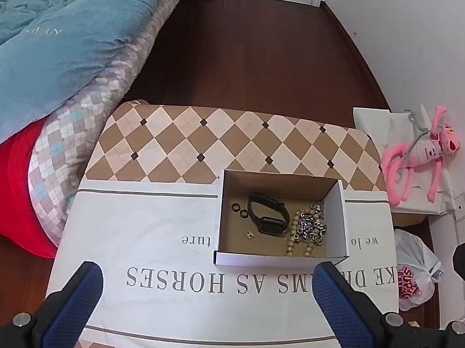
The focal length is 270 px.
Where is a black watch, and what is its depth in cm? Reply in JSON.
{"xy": [269, 226], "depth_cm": 37.8}
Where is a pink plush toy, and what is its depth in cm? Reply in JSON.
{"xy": [418, 148], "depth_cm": 69.6}
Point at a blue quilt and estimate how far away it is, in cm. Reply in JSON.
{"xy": [39, 41], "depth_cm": 41.8}
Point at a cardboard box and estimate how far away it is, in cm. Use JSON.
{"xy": [238, 244], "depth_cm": 39.0}
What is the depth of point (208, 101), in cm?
118.2
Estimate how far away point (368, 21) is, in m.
1.13
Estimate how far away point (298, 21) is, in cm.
164.8
